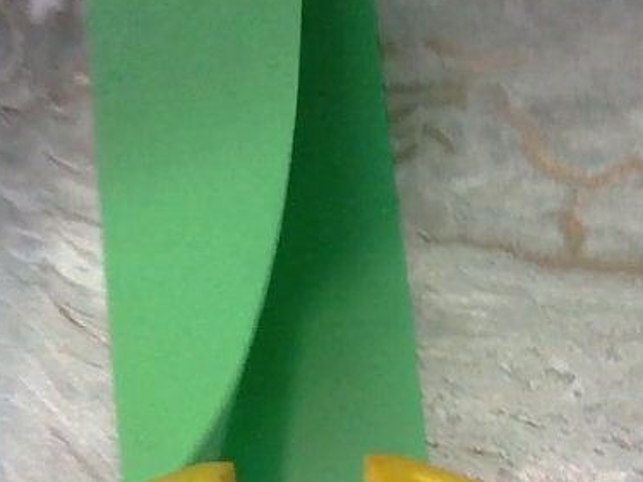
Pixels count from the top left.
How much greater is the camera distance to point (11,179) than to point (561,174)? 14.3 cm
Looking at this photo, is point (616,36) farther from the camera than point (47,114)? True or false? False
What's the range from the camera to point (460,192)? 13.0 cm
